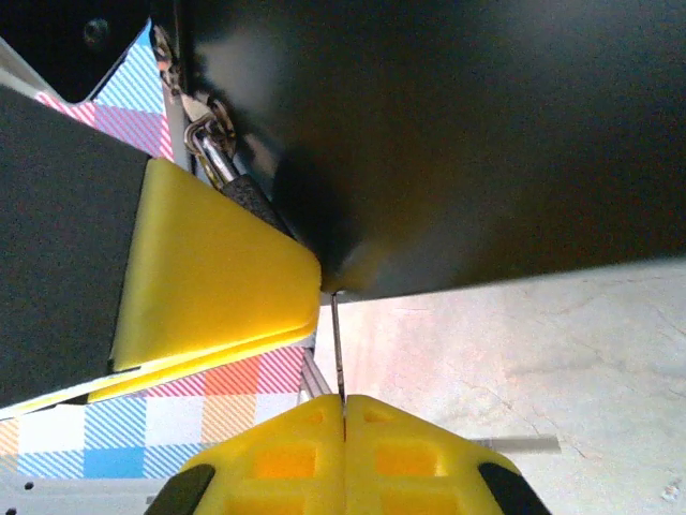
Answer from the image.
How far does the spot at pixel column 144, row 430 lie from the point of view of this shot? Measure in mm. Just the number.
677
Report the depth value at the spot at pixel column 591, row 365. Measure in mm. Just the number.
196
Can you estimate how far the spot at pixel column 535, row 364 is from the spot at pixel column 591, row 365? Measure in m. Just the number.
0.035
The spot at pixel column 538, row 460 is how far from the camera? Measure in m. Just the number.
0.221
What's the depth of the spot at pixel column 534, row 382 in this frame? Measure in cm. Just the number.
22.8
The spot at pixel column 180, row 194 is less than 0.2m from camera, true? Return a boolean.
true
